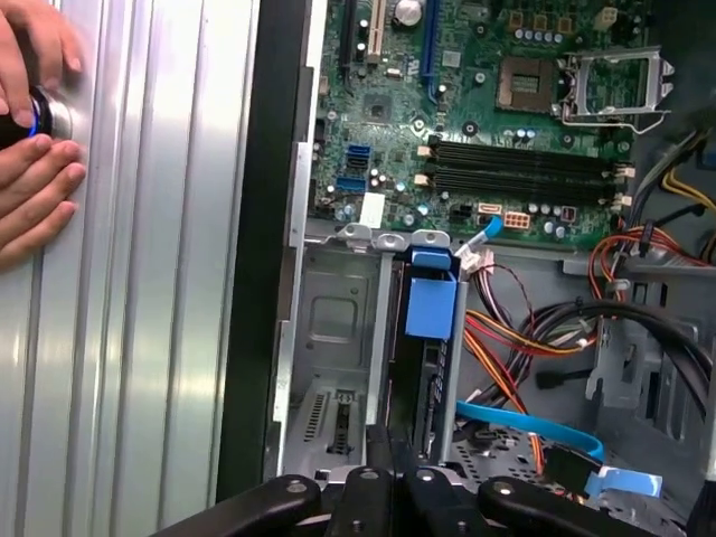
From the viewpoint of this photo, point 215,418 is 0.367 m away.
In this image, the depth of point 623,35 is roughly 0.332 m.
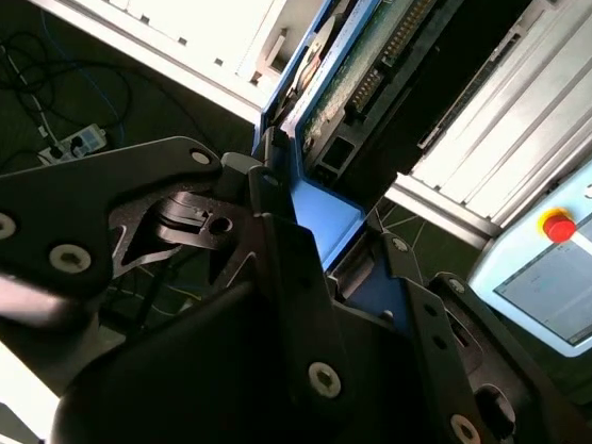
From the viewpoint of this photo, point 28,112 is 1.281 m away.
In this image, the depth of point 309,394 is roughly 0.063 m.
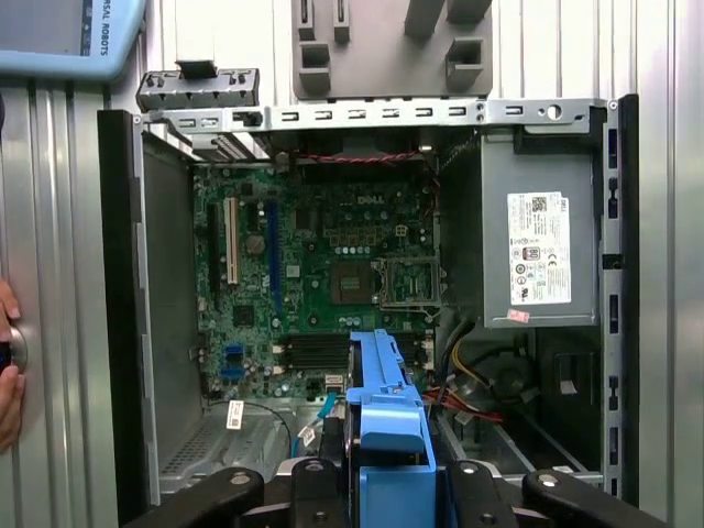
From the viewpoint of this photo, point 194,245 is 0.442 m away.
In this image, the depth of point 96,32 is roughly 0.421 m.
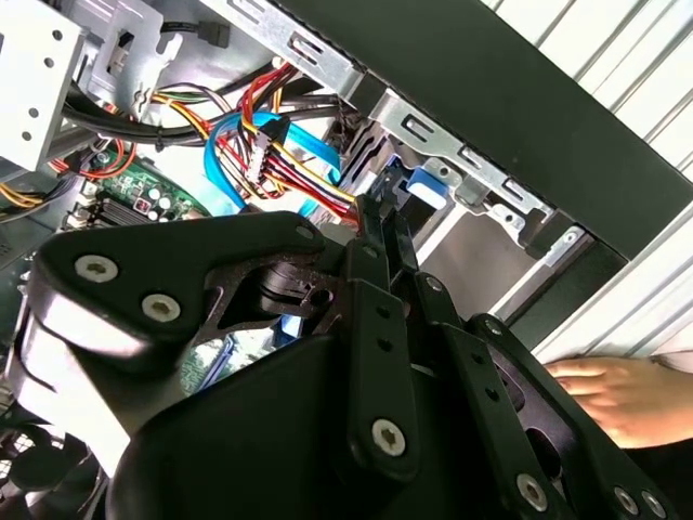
From the viewpoint of this photo, point 632,103 is 0.312 m away.
In this image, the depth of point 192,303 is roughly 0.074 m.
